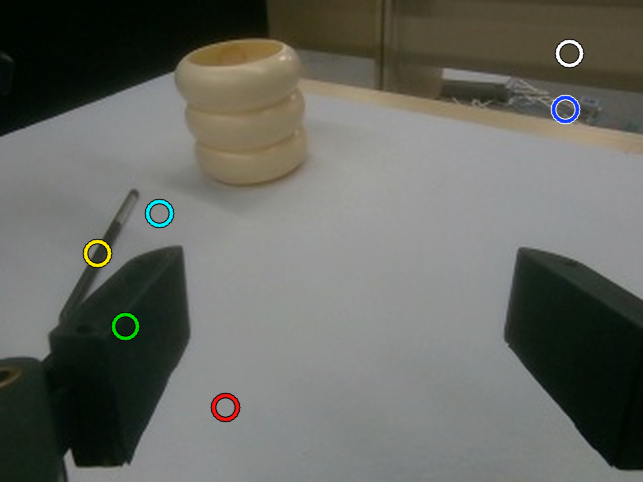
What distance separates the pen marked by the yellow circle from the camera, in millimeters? 302 mm.
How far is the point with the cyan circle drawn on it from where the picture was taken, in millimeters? 346 mm.
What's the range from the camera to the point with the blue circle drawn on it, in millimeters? 1977 mm.
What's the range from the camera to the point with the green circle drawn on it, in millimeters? 69 mm.
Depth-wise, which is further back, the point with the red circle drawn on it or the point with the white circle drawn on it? The point with the white circle drawn on it.
